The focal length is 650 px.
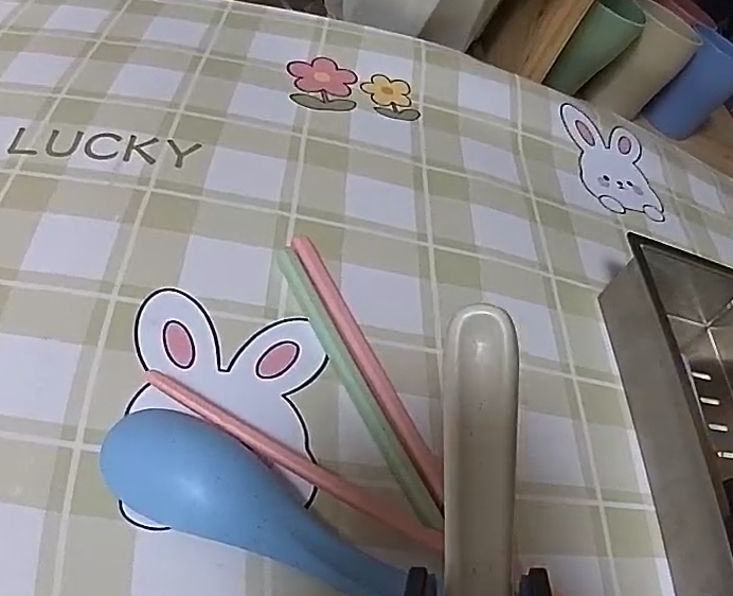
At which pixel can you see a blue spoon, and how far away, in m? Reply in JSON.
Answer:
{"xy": [226, 504], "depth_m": 0.182}

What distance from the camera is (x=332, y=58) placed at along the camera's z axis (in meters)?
0.39

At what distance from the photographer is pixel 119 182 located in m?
0.27

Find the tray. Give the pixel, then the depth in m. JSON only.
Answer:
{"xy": [676, 445], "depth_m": 0.239}

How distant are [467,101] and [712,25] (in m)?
0.33

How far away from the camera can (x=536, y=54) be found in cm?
42.3

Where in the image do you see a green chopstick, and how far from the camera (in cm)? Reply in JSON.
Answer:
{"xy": [332, 350], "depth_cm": 24.7}

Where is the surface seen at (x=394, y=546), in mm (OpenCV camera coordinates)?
(8, 81, 203)

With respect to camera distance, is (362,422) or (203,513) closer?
(203,513)

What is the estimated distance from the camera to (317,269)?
0.27 meters

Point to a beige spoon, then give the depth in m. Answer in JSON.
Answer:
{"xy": [480, 456], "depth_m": 0.134}

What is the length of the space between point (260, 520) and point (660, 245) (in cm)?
23.1

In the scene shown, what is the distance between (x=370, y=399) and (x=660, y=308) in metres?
0.14

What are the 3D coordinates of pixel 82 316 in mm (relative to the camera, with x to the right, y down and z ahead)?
(-105, 3, 224)

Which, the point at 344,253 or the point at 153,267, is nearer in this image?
the point at 153,267

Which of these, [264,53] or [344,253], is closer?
[344,253]

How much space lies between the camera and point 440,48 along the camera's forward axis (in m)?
0.42

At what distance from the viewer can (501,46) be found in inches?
18.42

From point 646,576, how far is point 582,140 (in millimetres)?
292

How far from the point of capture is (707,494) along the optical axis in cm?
21.1

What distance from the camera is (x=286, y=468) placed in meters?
0.21
